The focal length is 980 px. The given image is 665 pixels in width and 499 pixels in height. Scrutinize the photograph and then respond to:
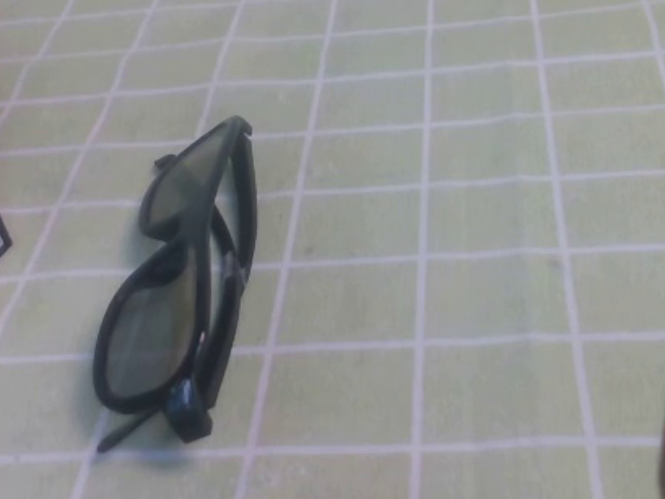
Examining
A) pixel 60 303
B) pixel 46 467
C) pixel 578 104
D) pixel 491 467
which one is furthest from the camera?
pixel 578 104

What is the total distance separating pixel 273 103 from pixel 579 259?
158mm

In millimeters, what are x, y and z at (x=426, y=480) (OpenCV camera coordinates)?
(26, 63, 269)

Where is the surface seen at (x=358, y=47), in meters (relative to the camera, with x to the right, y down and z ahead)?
(0.012, -0.091, 0.442)

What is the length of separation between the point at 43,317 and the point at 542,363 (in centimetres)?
16.9

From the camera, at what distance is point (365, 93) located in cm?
41.3

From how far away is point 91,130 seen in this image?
0.423m

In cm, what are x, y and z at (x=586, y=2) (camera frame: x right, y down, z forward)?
(11.4, -11.1, 44.0)

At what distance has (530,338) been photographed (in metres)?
0.299

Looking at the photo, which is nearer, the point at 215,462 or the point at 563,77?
the point at 215,462

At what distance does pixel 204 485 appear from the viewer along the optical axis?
28.0 centimetres

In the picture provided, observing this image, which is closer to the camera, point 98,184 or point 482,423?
point 482,423

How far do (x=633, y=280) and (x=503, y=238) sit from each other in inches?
1.83

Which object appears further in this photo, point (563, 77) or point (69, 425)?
point (563, 77)

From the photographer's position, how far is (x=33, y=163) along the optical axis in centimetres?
41.2

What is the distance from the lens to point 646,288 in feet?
1.006

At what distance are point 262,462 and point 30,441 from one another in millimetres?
74

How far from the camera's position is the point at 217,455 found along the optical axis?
287mm

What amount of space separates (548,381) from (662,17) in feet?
0.686

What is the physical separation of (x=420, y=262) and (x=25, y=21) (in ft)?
0.926

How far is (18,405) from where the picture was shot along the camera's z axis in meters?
0.314

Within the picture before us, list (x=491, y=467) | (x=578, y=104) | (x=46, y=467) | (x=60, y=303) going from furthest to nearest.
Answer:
(x=578, y=104) → (x=60, y=303) → (x=46, y=467) → (x=491, y=467)

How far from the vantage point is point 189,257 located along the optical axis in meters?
0.319
